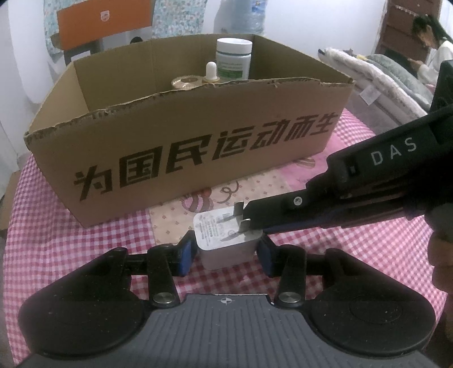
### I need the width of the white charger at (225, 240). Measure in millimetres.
roughly 30 mm

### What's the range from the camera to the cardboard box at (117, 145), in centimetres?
roughly 12.1 cm

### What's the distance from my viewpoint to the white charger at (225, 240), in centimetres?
roughly 11.4 cm

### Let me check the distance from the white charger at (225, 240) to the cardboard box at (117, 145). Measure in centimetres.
roughly 9.0 cm

